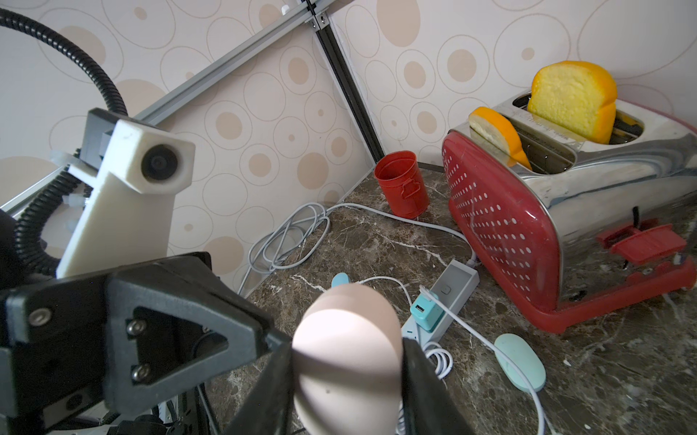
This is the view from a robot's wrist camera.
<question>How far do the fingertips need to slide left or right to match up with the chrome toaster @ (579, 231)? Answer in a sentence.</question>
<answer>The off-center distance of the chrome toaster @ (579, 231) from the gripper centerline is 8.4 in to the right.</answer>
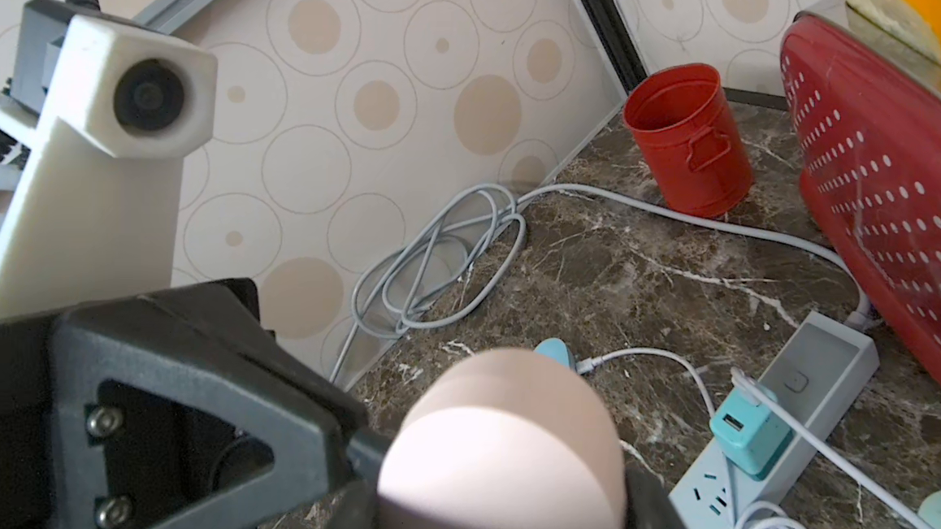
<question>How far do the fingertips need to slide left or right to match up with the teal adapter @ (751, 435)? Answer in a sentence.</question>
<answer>The off-center distance of the teal adapter @ (751, 435) from the gripper centerline is 5.6 in to the right.</answer>
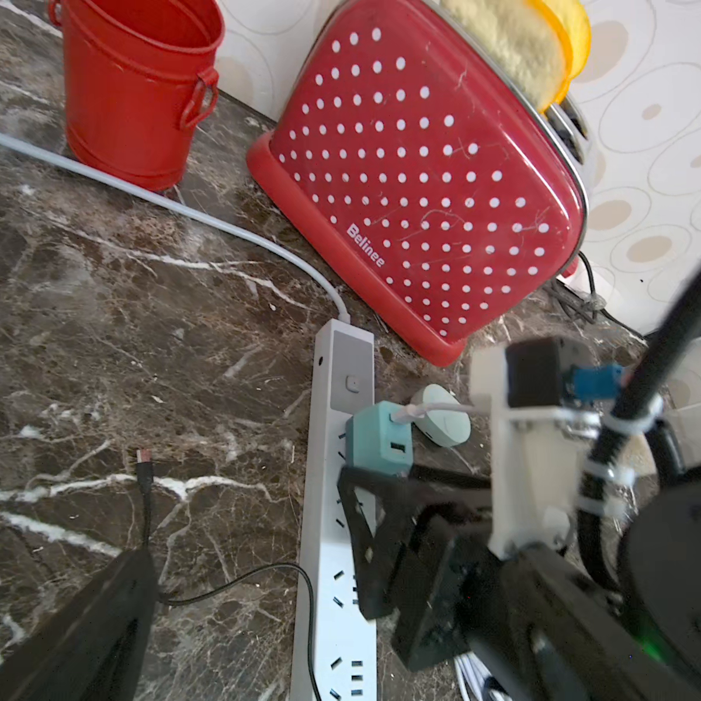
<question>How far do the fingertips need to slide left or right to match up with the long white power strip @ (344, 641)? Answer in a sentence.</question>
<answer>The off-center distance of the long white power strip @ (344, 641) from the gripper centerline is 0.4 in to the right.</answer>
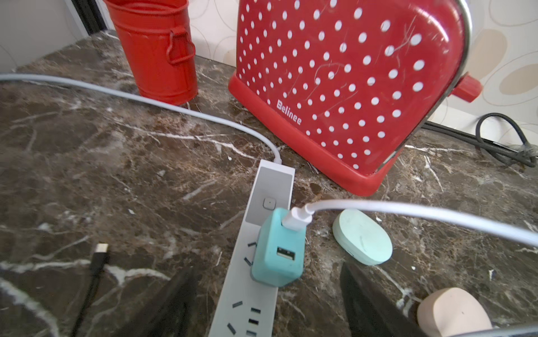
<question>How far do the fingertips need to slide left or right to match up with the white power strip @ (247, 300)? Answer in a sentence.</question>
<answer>The off-center distance of the white power strip @ (247, 300) from the gripper centerline is 0.6 in to the left.</answer>
